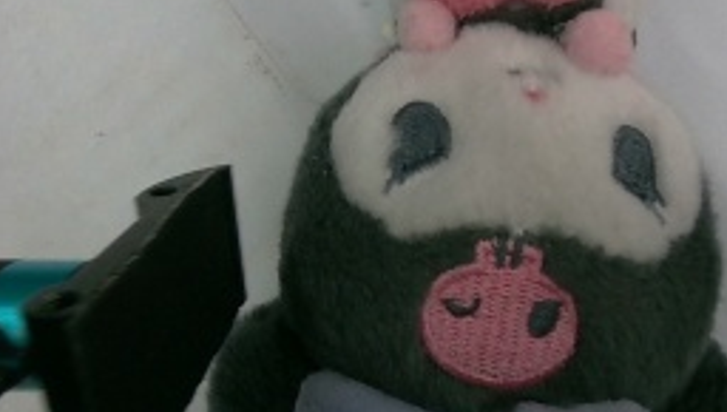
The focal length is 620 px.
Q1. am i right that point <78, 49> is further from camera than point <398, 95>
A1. yes

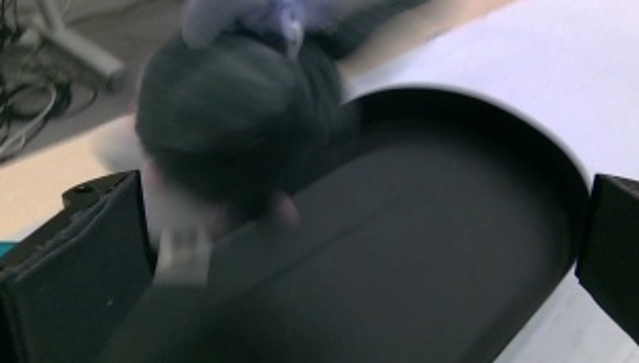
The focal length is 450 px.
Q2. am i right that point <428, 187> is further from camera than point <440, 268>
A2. yes

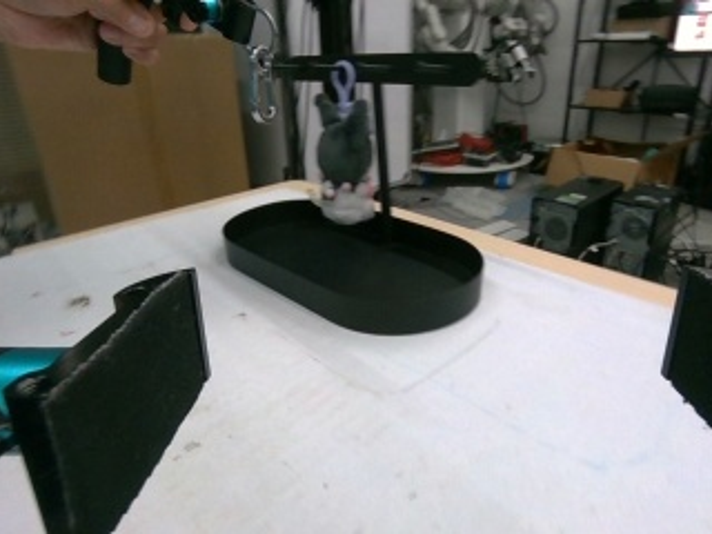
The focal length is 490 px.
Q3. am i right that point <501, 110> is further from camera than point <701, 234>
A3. yes

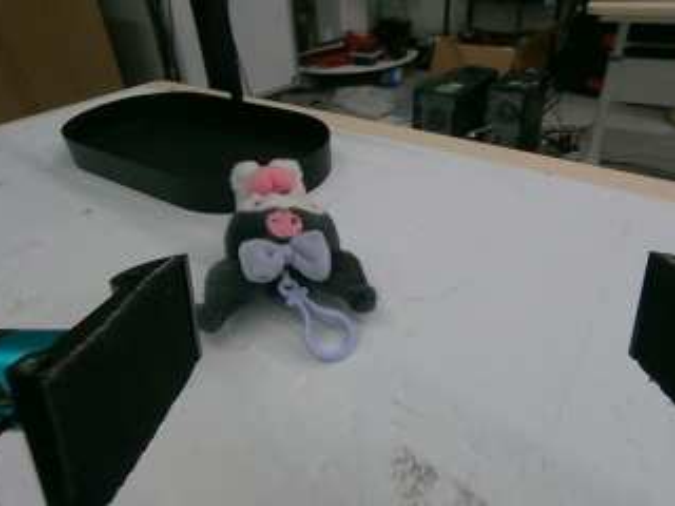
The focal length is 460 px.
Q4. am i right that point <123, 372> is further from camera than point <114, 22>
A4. no

